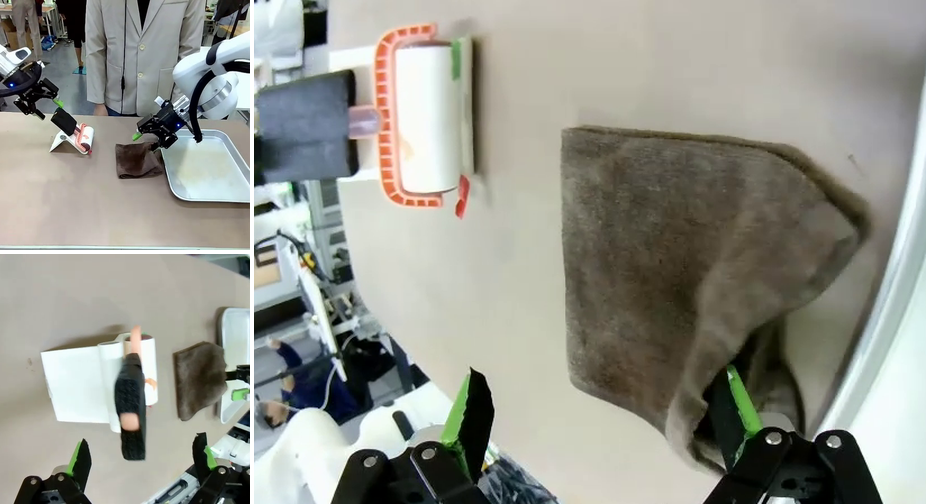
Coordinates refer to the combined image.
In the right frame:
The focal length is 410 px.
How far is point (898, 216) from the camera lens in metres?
0.13

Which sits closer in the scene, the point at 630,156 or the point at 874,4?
the point at 874,4

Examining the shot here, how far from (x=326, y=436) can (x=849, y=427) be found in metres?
0.72

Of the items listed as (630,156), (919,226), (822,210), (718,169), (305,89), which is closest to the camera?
(919,226)

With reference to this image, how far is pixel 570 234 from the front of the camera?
0.24 metres

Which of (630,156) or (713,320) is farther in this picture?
(630,156)

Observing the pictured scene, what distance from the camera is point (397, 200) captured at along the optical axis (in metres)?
0.28

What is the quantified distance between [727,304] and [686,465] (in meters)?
0.14

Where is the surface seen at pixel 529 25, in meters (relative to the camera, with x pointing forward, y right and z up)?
(0.227, -0.038, 0.141)

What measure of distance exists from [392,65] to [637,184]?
0.19 metres

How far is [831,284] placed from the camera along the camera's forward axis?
15.0 centimetres

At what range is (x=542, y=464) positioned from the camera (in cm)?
38.3

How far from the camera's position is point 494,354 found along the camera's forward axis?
14.72 inches

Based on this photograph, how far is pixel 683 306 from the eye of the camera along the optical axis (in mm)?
195

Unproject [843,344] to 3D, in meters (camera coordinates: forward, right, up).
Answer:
(0.155, 0.113, -0.041)

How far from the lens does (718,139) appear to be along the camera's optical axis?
172mm

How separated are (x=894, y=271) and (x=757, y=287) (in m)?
0.06

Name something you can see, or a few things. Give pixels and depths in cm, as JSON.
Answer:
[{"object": "cloth", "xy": [696, 270], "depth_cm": 18.5}, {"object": "roller", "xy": [427, 117], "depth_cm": 25.2}]
